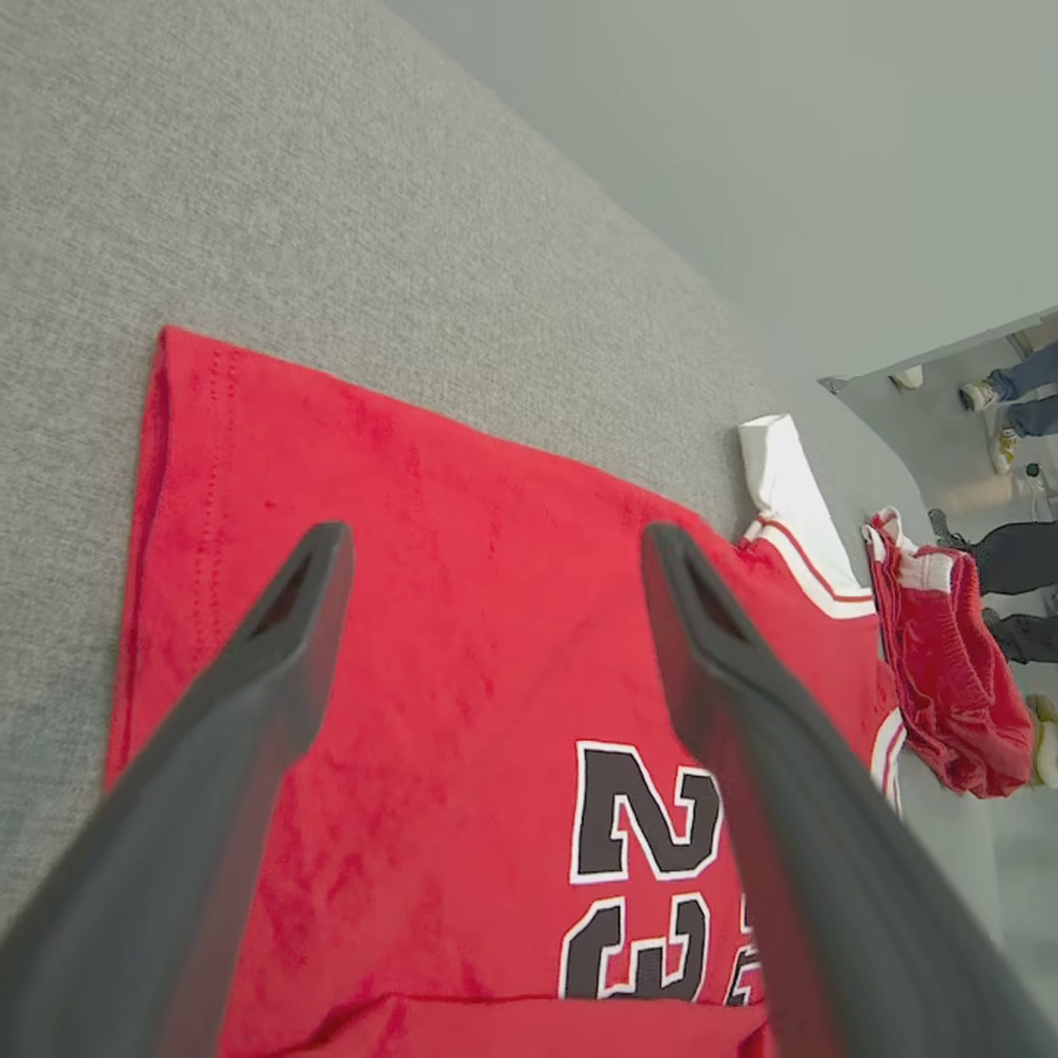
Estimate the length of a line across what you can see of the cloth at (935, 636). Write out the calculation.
Physical size ~ 19.5 cm
Opposite edges: (888, 508), (995, 796)
Size in the image = sqrt((995 - 888)**2 + (796 - 508)**2) = 307 px
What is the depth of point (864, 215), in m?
0.682
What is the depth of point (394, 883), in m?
0.173
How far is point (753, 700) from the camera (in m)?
0.075
